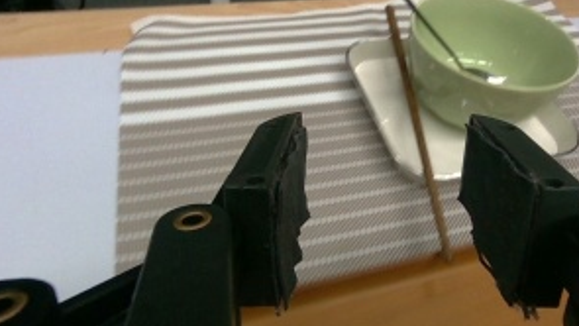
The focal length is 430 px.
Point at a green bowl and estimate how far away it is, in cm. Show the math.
Location: (503, 38)
Opposite edges: (410, 63), (574, 46)
Span in pixels = sqrt((574 - 410)**2 + (63 - 46)**2) = 165 px
Real span ~ 12.0 cm
Distance from the camera = focal length * real span / span in pixels = 430 * 12.0 / 165 = 31.3 cm
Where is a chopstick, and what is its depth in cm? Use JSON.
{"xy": [389, 8], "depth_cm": 38.7}
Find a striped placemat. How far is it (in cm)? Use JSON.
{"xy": [218, 71], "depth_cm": 33.9}
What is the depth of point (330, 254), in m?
0.242
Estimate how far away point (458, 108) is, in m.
0.290
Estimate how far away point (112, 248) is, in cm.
22.8
